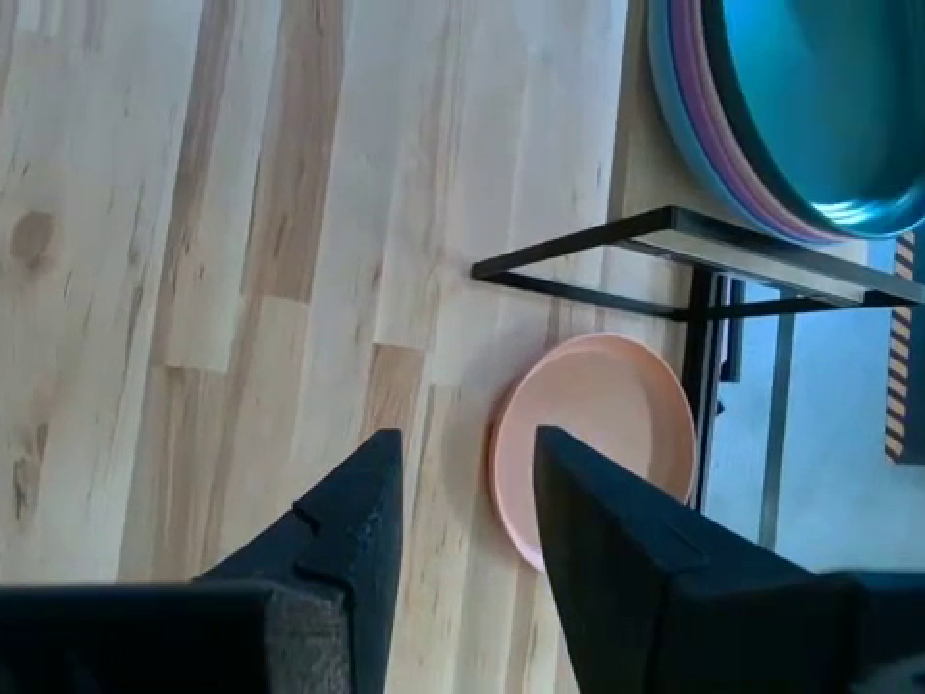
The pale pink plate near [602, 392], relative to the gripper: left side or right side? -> Right
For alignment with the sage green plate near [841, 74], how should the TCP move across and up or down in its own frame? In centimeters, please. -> Right 21.3 cm, up 7.7 cm
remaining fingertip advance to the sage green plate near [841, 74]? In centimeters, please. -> About 25.8 cm
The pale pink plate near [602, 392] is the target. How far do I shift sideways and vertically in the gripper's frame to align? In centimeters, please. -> Right 13.5 cm, down 14.6 cm
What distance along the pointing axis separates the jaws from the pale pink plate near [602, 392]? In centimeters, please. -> About 34.7 cm
